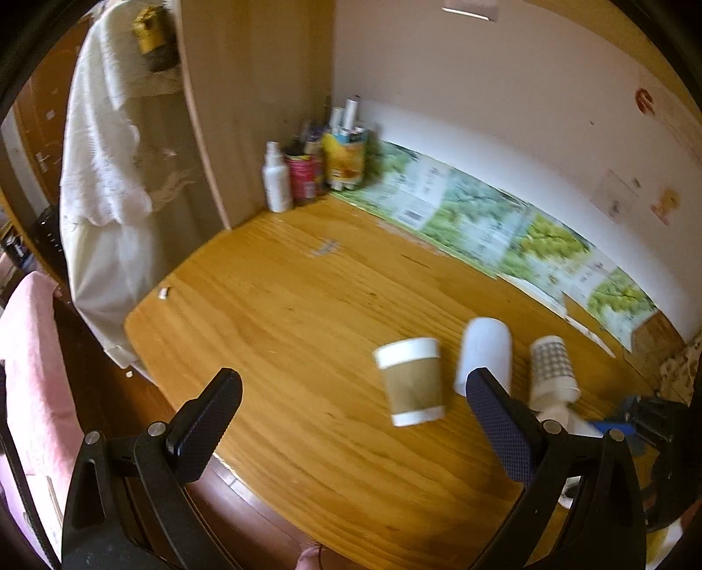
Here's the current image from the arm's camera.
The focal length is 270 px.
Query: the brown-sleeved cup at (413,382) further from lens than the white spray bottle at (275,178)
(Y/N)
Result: N
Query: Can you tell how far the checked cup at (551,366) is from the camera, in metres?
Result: 0.253
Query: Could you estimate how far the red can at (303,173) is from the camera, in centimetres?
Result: 43.7
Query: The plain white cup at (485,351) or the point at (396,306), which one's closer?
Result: plain white cup at (485,351)
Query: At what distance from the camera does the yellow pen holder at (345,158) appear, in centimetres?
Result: 44.3
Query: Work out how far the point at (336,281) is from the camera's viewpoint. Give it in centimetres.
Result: 38.3
